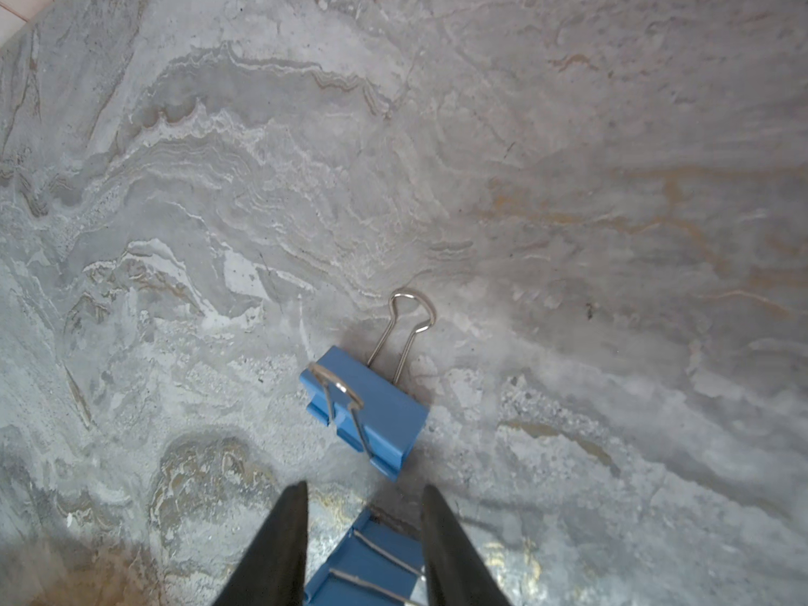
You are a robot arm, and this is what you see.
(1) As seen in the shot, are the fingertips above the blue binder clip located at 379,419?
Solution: No.
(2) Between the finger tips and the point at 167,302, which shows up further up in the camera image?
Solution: The point at 167,302.
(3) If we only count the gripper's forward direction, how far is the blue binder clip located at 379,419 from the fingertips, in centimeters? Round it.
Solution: Roughly 5 centimeters.
